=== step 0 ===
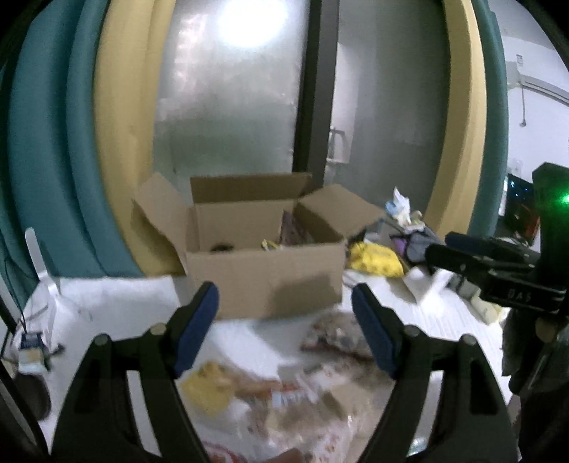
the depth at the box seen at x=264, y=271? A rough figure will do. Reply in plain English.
Approximately 0.32 m.
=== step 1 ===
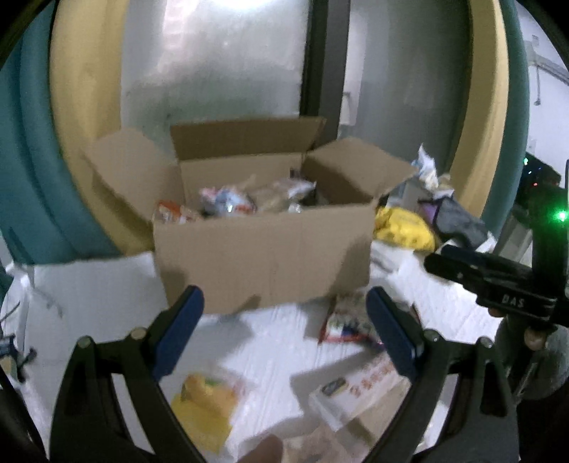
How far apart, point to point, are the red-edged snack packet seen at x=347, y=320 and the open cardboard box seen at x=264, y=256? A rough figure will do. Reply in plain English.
Roughly 0.12 m in a straight line.
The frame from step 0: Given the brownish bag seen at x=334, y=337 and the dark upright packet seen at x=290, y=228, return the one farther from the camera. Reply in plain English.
I think the dark upright packet.
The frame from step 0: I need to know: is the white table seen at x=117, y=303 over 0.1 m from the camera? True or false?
True.
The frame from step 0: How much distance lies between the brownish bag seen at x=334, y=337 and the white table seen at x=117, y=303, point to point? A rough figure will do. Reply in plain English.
The distance is about 0.39 m.
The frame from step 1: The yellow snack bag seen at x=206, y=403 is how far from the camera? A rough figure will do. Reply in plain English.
About 0.14 m from the camera.
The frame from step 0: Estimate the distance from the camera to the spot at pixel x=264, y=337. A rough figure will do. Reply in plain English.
Depth: 0.32 m.
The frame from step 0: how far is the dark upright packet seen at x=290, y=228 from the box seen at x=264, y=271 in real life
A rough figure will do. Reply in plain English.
Somewhere around 0.26 m.
